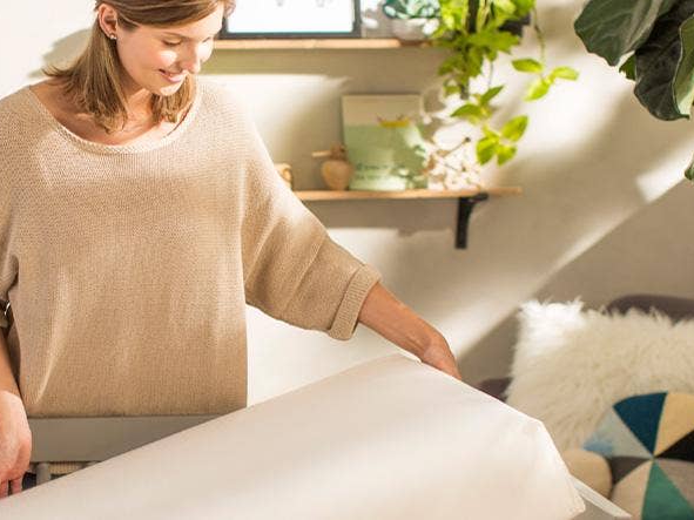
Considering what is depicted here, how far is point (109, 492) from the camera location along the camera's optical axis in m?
1.57

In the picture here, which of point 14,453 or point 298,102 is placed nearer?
point 14,453

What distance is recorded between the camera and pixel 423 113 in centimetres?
351

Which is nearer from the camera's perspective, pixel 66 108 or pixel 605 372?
pixel 66 108

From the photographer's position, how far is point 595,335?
341 cm

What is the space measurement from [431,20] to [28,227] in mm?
1758

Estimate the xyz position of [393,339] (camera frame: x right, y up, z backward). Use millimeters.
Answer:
(60, -103, -1896)

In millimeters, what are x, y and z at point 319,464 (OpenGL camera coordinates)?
(-30, -222, -1592)

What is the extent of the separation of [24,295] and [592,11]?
2.82ft

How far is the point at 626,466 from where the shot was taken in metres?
3.18

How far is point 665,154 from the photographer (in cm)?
372

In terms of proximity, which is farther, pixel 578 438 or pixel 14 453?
pixel 578 438

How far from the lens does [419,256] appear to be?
3631 millimetres

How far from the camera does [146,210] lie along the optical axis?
1.79 meters

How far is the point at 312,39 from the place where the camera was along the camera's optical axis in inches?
133

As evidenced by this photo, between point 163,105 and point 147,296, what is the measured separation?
0.24m

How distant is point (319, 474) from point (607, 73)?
2.27m

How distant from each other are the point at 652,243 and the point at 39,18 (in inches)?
64.2

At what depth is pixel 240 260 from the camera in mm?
1881

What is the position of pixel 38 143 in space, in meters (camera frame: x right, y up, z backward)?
(-0.38, 0.14, -1.78)

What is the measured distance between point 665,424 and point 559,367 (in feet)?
0.97
